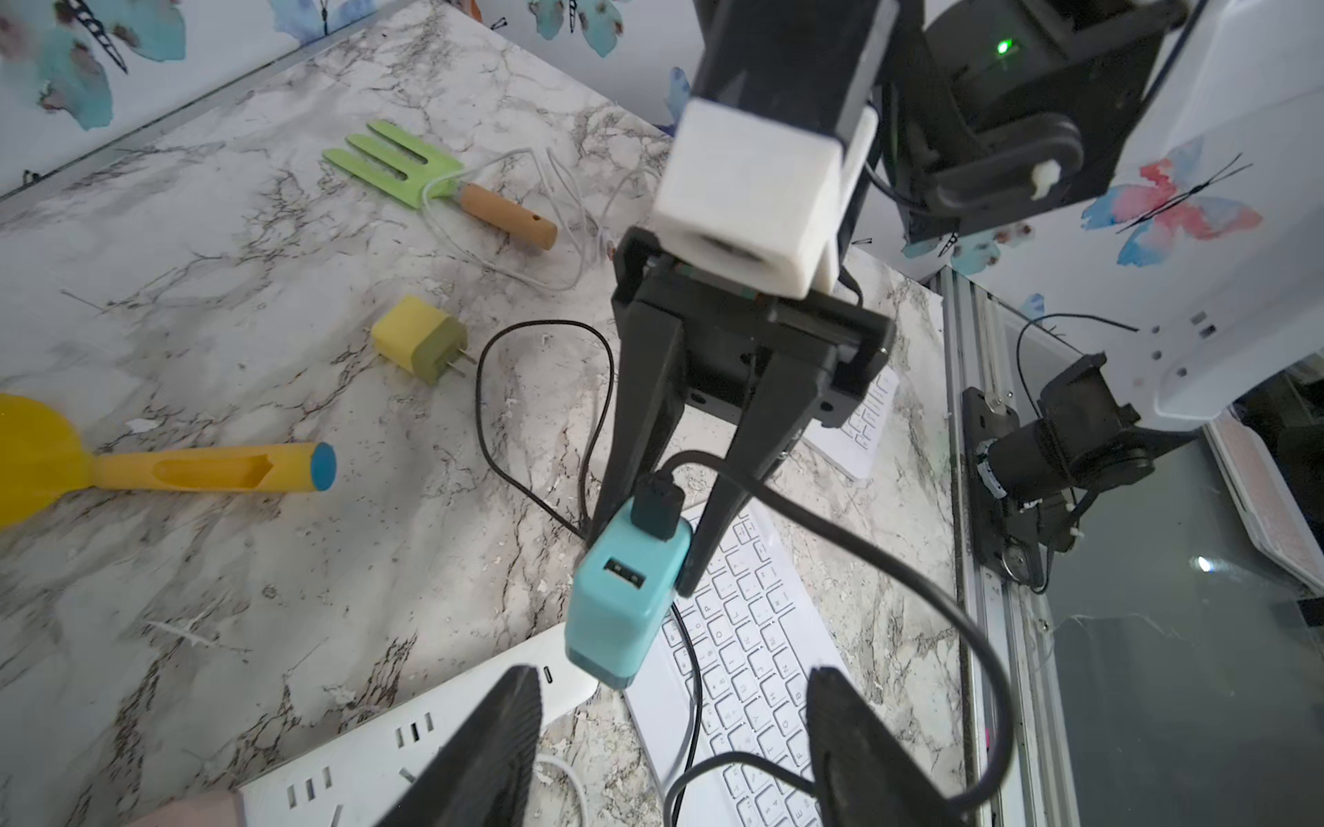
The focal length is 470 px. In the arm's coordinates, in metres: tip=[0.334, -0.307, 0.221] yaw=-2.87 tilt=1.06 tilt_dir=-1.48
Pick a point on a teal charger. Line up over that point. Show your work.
Teal charger: pixel (623, 595)
Going straight down, the gripper lands at: (556, 715)
Offset right in the image ≈ -0.003 m
Offset up in the image ≈ 0.023 m
Image right, in the arm's axes = (cos(yaw), sin(yaw)) = (cos(-2.87), sin(-2.87)) = (-0.963, -0.268)
Image up, in the arm's axes = (-sin(yaw), cos(yaw)) = (0.268, -0.963)
Move = offset right · image right + offset up · image up = -0.003 · (-0.963, -0.268) + 0.023 · (0.268, -0.963) = (0.009, -0.021) m
New position = tip + move = (0.334, -0.307) + (0.009, -0.021) = (0.343, -0.328) m
Length of the move = √(0.009² + (-0.021)²) = 0.023 m
Lined up before moving (within 0.02 m)? 0.023 ≥ 0.02, so no
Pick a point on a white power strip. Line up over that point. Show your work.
White power strip: pixel (358, 766)
Going straight down, the gripper lands at: (556, 715)
Offset right in the image ≈ -0.087 m
Offset up in the image ≈ -0.019 m
Image right, in the arm's axes = (cos(yaw), sin(yaw)) = (cos(-2.87), sin(-2.87)) = (-0.963, -0.268)
Image up, in the arm's axes = (-sin(yaw), cos(yaw)) = (0.268, -0.963)
Move = offset right · image right + offset up · image up = -0.087 · (-0.963, -0.268) + (-0.019) · (0.268, -0.963) = (0.079, 0.042) m
New position = tip + move = (0.334, -0.307) + (0.079, 0.042) = (0.413, -0.265) m
Length of the move = √(0.079² + 0.042²) = 0.089 m
Lined up before moving (within 0.02 m)? 0.089 ≥ 0.02, so no
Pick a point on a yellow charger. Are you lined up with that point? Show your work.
Yellow charger: pixel (418, 343)
Going straight down, the gripper lands at: (556, 715)
Offset right in the image ≈ -0.117 m
Offset up in the image ≈ 0.196 m
Image right, in the arm's axes = (cos(yaw), sin(yaw)) = (cos(-2.87), sin(-2.87)) = (-0.963, -0.268)
Image up, in the arm's axes = (-sin(yaw), cos(yaw)) = (0.268, -0.963)
Move = offset right · image right + offset up · image up = -0.117 · (-0.963, -0.268) + 0.196 · (0.268, -0.963) = (0.165, -0.157) m
New position = tip + move = (0.334, -0.307) + (0.165, -0.157) = (0.499, -0.464) m
Length of the move = √(0.165² + (-0.157)²) = 0.228 m
Lined up (within 0.02 m)? 0.228 ≥ 0.02, so no
